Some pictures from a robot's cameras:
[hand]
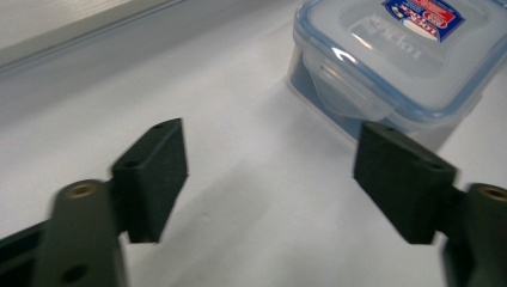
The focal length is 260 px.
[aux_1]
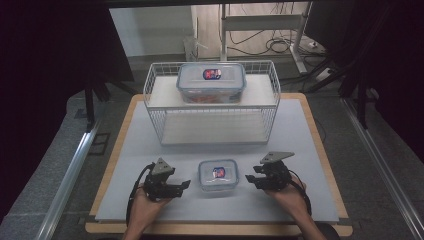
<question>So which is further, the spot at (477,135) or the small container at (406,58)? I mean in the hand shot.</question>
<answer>spot at (477,135)</answer>
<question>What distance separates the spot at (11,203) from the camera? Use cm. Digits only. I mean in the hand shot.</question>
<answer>12.3</answer>
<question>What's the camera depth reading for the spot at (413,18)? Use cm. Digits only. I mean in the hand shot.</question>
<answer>13.5</answer>
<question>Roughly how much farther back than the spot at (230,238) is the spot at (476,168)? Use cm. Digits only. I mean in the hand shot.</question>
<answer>3.3</answer>
